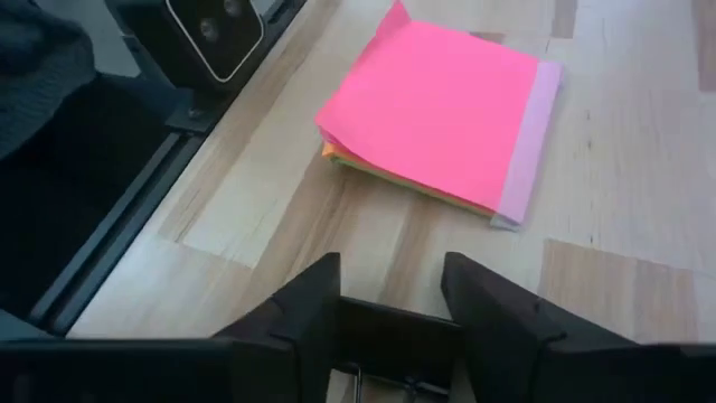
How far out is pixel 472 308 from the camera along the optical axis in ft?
0.275

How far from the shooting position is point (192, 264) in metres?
0.103

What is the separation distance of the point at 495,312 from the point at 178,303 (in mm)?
81

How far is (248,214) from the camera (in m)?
0.108

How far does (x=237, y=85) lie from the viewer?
13.8 centimetres

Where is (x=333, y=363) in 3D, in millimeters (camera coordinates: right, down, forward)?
(-7, 41, 92)

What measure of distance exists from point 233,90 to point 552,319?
127mm

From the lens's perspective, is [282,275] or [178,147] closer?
[282,275]

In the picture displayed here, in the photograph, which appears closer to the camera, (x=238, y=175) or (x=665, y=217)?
(x=665, y=217)

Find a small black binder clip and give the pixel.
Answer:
(394,337)

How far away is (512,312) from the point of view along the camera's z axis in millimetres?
69

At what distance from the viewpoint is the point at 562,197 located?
0.097 metres

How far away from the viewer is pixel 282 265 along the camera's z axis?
99 mm

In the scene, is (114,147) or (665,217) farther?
(114,147)

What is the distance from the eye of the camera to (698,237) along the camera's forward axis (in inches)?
3.38

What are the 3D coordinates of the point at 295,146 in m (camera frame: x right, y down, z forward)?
(-0.021, -0.019, 0.118)

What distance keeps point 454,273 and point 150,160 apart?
108 millimetres
